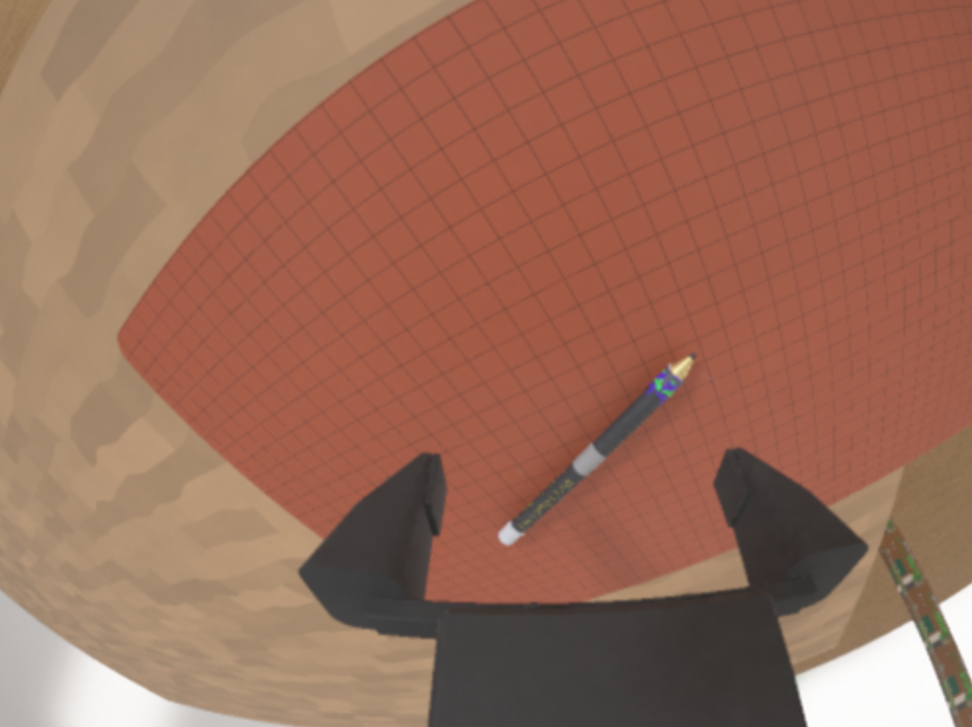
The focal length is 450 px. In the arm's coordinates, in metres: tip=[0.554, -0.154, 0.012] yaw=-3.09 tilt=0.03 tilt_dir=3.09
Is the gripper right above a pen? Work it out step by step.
Pen: pixel (601, 448)
Spot straight below the gripper: (570, 379)
Gap right in the image: about 0.014 m
Gap up in the image: about -0.031 m
Image right, in the arm's axes = (cos(yaw), sin(yaw)) = (cos(-3.09), sin(-3.09)) = (-0.999, -0.052)
Image up, in the arm's axes = (-sin(yaw), cos(yaw)) = (0.052, -0.999)
Move = gap right * image right + gap up * image up = 0.014 * (-0.999, -0.052) + (-0.031) * (0.052, -0.999) = (-0.016, 0.030) m
Target = tip + move = (0.554, -0.154) + (-0.016, 0.030) = (0.538, -0.124) m
Distance to move = sqrt((-0.016)^2 + 0.030^2) = 0.034 m
Lined up (within 0.02 m)? 0.034 >= 0.02, so no
